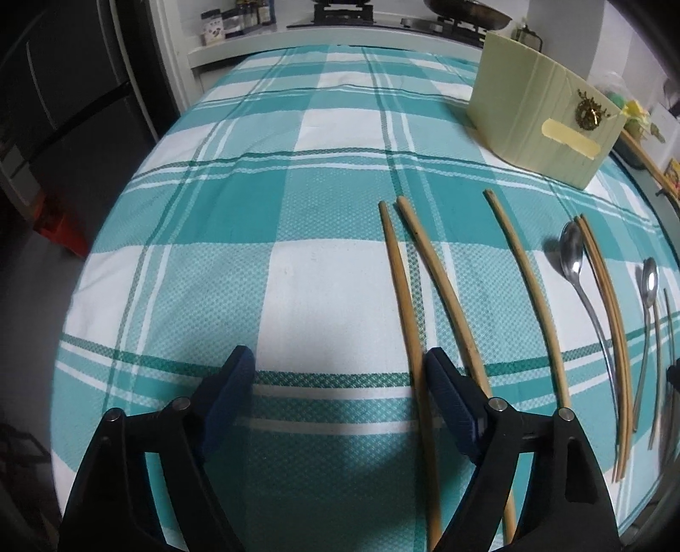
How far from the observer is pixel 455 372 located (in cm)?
9.0

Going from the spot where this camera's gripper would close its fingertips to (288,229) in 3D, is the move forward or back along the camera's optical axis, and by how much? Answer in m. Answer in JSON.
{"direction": "forward", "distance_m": 0.024}

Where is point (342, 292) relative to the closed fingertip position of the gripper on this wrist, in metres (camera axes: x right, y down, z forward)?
(0.003, -0.029, 0.003)

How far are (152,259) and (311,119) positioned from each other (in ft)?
0.635

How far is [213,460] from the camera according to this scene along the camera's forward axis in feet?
0.298

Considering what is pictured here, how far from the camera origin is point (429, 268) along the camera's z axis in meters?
0.140

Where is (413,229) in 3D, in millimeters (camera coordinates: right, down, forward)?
(45, -31, 151)

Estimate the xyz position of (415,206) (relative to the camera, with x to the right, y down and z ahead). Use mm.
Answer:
(52, -50, 164)

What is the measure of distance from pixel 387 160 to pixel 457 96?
237 mm

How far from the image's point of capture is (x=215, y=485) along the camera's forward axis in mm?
84

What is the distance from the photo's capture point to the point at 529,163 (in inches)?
7.54

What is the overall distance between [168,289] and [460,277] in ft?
0.561

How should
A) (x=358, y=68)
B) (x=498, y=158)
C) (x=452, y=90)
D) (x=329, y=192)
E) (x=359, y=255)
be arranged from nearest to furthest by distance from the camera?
(x=359, y=255) < (x=329, y=192) < (x=498, y=158) < (x=452, y=90) < (x=358, y=68)

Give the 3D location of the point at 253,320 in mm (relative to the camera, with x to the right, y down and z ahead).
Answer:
(-42, 20, 126)

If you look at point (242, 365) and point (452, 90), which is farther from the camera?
point (452, 90)

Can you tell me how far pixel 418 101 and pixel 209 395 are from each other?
1.141 ft

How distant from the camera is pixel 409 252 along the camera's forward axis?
0.478ft

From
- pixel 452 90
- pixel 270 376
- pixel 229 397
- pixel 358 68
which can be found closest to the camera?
pixel 229 397

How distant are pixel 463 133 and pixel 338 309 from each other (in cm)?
23.5

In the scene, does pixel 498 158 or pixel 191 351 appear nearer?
pixel 191 351

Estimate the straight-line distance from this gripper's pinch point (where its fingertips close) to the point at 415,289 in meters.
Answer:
0.051

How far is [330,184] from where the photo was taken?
0.175m

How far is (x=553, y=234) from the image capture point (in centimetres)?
15.7

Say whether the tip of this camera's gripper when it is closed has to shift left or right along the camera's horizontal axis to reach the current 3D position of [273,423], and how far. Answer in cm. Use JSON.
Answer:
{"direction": "left", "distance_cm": 2.9}

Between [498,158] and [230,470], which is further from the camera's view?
[498,158]

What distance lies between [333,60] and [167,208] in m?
0.422

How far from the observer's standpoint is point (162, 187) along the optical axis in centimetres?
18.2
